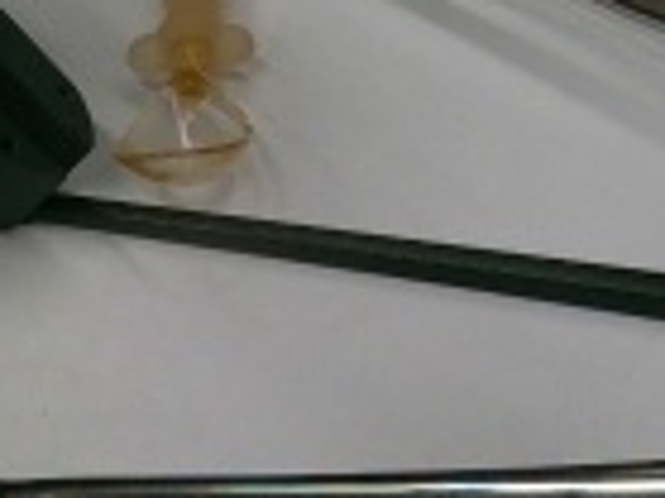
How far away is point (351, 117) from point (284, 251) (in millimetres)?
42

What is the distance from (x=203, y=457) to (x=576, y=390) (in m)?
0.059

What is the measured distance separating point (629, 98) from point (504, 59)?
28mm

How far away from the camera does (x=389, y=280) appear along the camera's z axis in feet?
0.608

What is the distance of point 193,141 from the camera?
0.219 meters

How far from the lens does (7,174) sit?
0.632 feet

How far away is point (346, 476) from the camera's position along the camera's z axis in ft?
0.510

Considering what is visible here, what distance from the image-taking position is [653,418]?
15.8cm

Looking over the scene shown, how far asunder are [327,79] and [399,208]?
4.7 cm

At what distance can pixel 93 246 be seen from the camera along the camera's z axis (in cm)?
19.9

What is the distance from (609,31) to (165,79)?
9.7 cm

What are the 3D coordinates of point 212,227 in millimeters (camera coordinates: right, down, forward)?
(-23, -4, 197)

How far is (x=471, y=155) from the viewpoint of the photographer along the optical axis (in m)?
0.209

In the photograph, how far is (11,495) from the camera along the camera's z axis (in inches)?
6.14

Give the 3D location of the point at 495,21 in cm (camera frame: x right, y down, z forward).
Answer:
(3.6, -5.0, 24.3)

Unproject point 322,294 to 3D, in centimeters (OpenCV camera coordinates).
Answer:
(-0.2, 0.8, 18.4)

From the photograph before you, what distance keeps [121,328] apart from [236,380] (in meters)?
0.025

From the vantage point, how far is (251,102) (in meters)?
0.229
